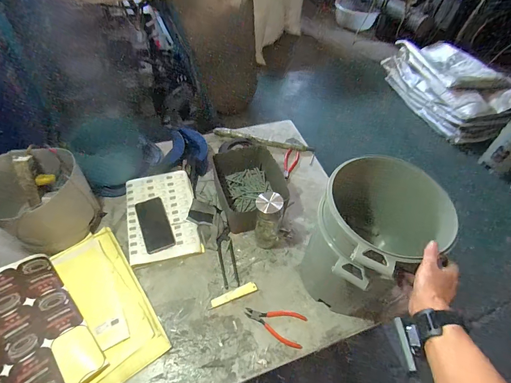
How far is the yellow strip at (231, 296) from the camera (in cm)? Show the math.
Endpoints: (210, 304), (256, 285)
True size ~ 12.4 cm
Apparent size = sqrt((256 - 210)**2 + (304 - 285)**2) = 50 px
Focal length ~ 300 px
Depth = focal length * true size / apparent size = 300 * 12.4 / 50 = 74.4 cm
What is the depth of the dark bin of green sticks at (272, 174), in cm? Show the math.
Endpoints: (229, 149), (251, 230)
True size ~ 25.9 cm
Apparent size = sqrt((251 - 229)**2 + (230 - 149)**2) = 84 px
Depth = focal length * true size / apparent size = 300 * 25.9 / 84 = 92.5 cm
